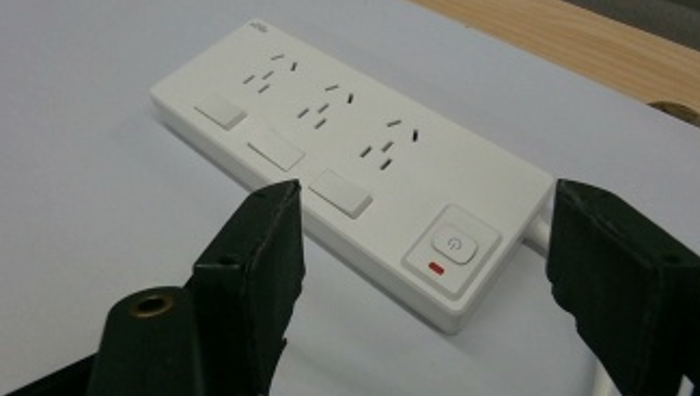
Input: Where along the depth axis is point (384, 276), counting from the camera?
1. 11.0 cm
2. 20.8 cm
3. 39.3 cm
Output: 2
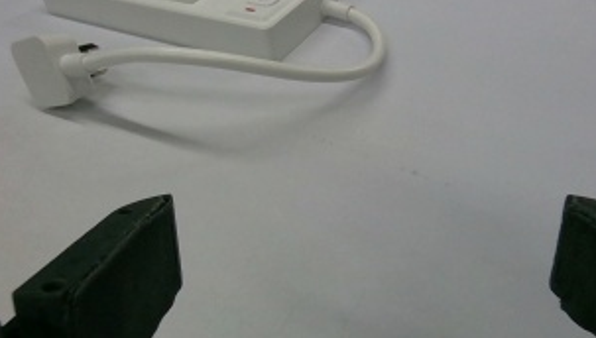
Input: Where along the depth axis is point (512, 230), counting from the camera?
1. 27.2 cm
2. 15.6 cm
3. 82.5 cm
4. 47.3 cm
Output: 2
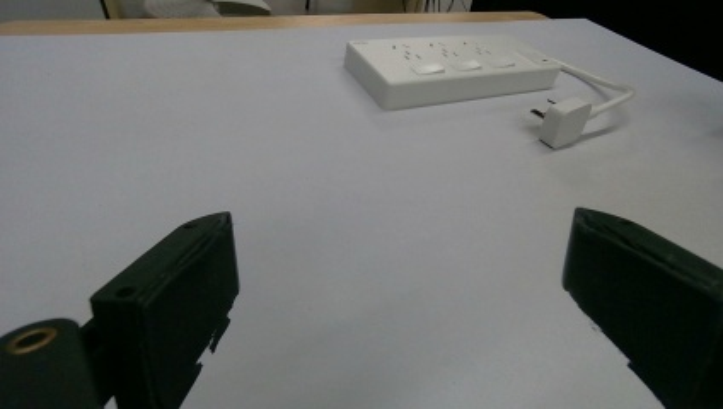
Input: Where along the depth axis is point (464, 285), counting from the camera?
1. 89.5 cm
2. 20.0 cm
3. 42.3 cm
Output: 2
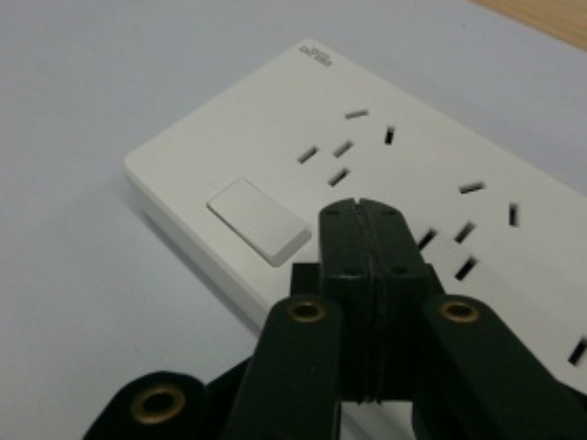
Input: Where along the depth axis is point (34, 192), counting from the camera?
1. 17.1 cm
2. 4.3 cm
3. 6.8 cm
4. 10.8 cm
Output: 1
